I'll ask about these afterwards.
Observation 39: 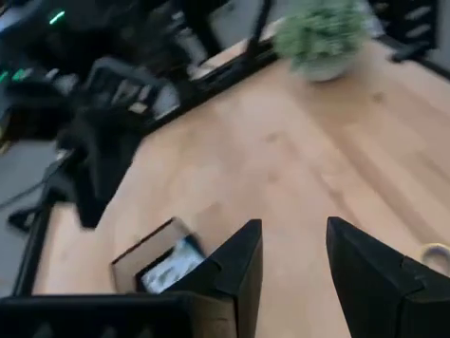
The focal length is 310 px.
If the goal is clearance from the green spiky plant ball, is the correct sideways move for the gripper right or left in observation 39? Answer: left
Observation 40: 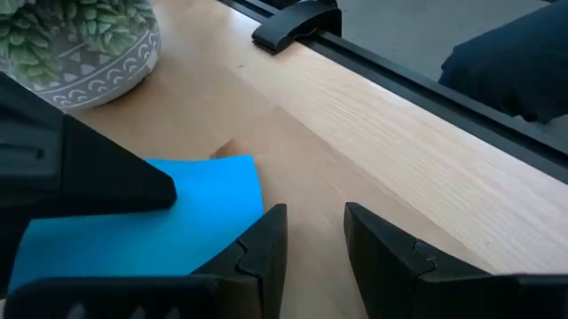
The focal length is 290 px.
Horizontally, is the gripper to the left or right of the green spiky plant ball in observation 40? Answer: right
